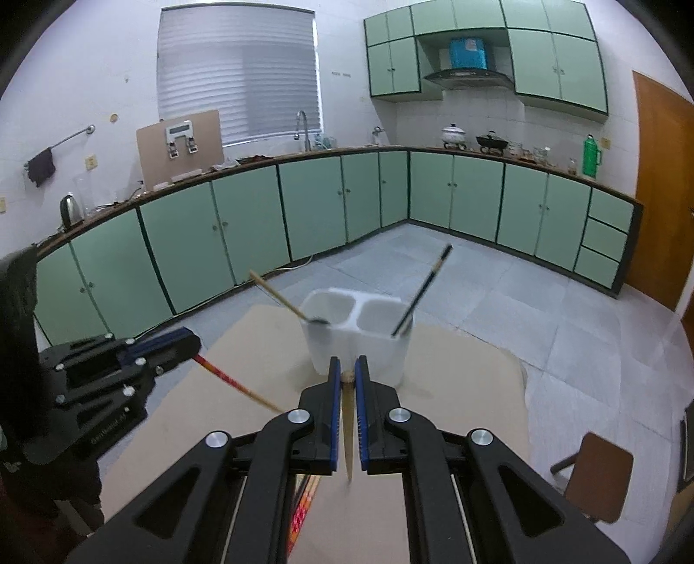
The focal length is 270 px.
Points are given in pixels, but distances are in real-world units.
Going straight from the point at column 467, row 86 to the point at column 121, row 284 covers 313.2 cm.
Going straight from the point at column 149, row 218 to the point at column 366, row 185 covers 158.3 cm.
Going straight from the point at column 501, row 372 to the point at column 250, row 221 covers 150.9 cm.
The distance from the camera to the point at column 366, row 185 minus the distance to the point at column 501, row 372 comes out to 163.1 cm.
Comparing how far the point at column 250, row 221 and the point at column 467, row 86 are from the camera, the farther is the point at column 467, row 86.
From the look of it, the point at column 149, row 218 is 106.3 cm from the camera.
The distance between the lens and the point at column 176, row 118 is 106.5 cm.
